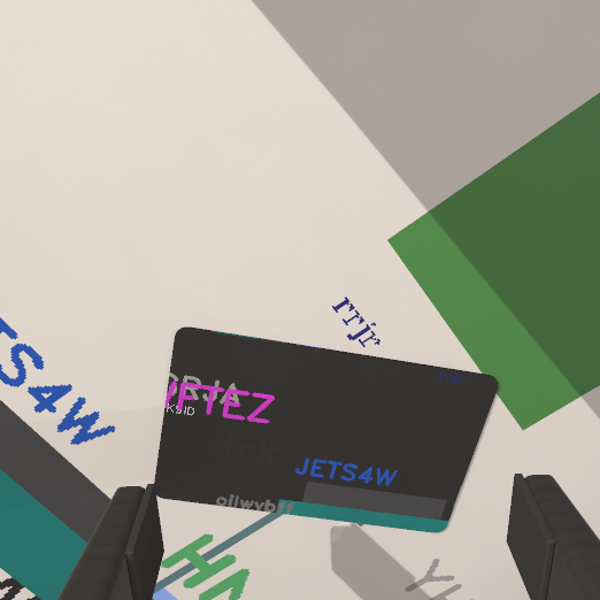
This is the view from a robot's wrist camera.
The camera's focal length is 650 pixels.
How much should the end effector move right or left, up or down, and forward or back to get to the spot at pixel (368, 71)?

0.8 cm right, then 8.1 cm up, then 4.5 cm forward.

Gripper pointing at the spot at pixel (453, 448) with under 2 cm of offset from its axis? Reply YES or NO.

NO.

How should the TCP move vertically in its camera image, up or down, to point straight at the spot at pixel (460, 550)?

Down.

